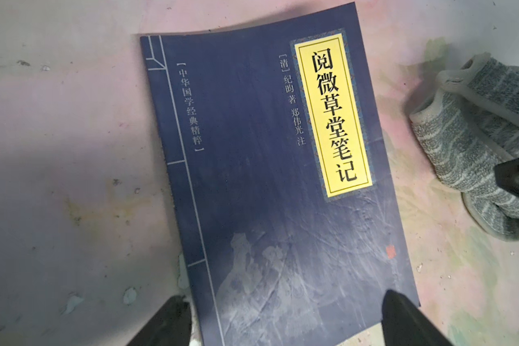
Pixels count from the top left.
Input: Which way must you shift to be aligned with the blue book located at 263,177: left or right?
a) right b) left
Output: b
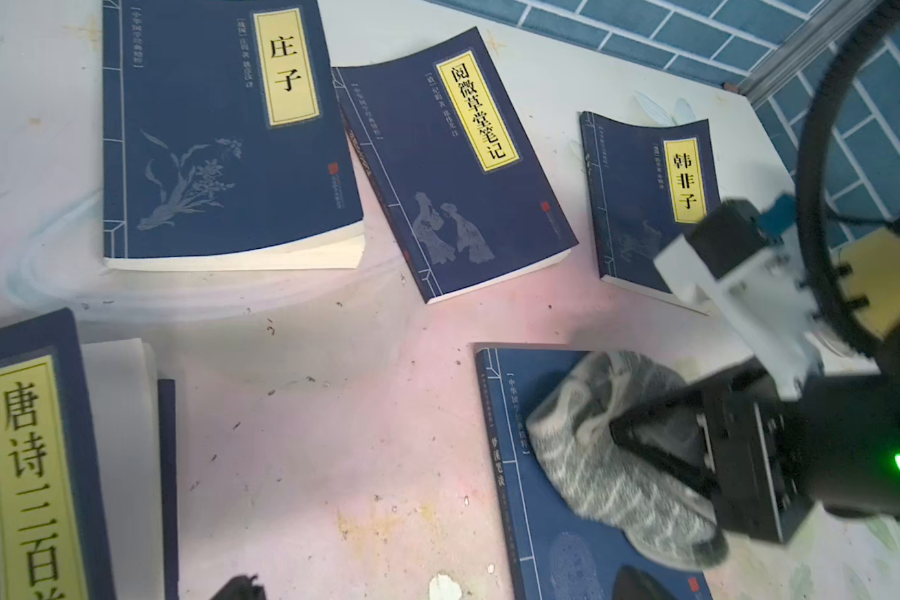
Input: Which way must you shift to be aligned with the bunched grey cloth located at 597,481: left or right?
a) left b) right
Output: b
